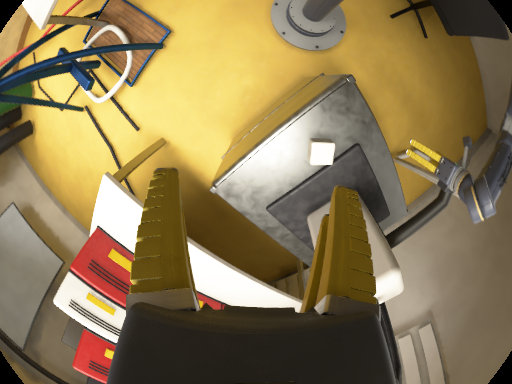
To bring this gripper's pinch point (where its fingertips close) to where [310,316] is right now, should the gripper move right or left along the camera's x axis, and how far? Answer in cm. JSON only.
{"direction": "right", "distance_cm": 1.9}

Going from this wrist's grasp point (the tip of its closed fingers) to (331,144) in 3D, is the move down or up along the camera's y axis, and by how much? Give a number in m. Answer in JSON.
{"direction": "up", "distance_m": 0.175}

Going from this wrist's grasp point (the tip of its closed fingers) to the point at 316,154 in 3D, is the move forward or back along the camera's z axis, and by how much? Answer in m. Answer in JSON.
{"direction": "forward", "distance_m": 0.473}

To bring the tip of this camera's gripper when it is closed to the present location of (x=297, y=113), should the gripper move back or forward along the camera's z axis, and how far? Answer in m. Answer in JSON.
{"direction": "forward", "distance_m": 0.471}

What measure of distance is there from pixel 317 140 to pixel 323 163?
8.9 cm

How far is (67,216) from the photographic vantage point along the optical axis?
2011mm

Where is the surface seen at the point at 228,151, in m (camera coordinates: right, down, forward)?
(-0.166, -0.245, 1.071)

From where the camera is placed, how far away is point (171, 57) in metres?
1.000

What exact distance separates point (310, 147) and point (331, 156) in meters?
0.086

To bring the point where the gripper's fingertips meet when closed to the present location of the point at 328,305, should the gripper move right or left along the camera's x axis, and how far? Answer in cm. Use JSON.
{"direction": "right", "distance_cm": 2.6}

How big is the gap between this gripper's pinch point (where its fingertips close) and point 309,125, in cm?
56.9

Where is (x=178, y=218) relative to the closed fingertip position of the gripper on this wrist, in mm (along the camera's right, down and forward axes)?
(-39, 8, -62)

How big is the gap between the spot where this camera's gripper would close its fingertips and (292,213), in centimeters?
69.7

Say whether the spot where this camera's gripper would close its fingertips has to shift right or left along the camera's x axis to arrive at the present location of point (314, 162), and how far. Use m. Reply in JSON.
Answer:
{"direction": "right", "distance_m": 0.215}

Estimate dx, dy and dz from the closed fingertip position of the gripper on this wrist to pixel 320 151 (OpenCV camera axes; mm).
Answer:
(232, -150, 465)

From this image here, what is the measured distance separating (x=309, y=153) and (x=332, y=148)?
9.0cm

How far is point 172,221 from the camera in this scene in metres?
0.082

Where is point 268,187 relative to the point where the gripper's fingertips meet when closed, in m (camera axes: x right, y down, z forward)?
(0.054, -0.024, 0.632)

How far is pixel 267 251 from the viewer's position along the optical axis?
214.9 cm

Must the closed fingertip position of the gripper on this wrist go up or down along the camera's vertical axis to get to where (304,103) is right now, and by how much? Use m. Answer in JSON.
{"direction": "up", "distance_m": 0.338}
